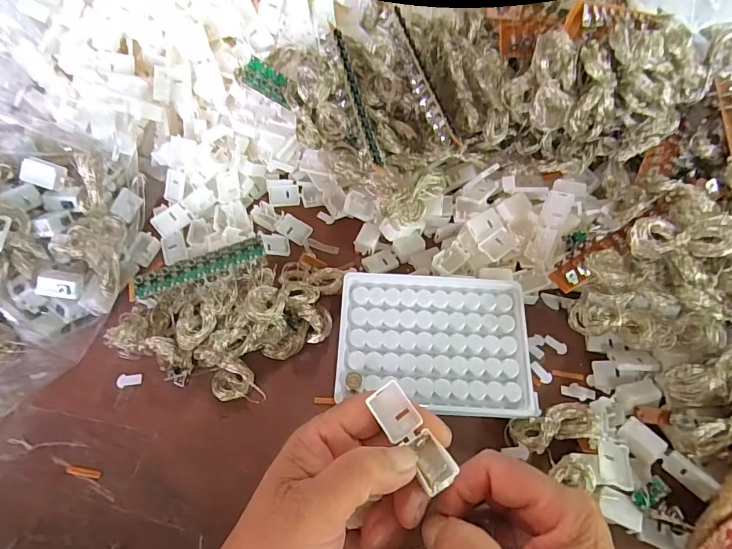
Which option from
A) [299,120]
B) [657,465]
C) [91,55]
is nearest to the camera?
[657,465]

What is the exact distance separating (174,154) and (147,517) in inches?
10.81

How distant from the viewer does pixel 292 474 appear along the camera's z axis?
0.20 metres

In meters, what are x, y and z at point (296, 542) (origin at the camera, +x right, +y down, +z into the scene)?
(-0.028, 0.110, 0.175)

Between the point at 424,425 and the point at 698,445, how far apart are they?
173 millimetres

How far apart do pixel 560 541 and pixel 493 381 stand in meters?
0.12

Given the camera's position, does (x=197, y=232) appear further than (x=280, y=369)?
Yes

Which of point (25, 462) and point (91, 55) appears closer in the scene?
point (25, 462)

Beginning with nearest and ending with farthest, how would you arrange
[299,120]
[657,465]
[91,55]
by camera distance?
1. [657,465]
2. [299,120]
3. [91,55]

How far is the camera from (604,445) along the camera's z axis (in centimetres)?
27.2

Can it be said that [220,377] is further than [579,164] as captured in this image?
No

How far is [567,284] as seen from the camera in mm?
307

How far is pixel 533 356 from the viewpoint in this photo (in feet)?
1.04

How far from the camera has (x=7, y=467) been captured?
278mm

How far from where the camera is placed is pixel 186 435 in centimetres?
28.9

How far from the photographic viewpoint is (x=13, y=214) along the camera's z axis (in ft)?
1.03

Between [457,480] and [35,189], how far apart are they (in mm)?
371

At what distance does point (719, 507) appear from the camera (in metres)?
0.23

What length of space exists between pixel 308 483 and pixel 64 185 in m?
0.31

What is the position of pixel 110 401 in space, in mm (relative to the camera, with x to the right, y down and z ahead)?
(-179, 89, 300)

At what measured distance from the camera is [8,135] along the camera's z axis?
13.58 inches

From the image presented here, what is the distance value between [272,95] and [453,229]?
18.2 cm

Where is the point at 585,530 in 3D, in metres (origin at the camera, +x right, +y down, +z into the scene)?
(0.092, 0.106, 0.178)
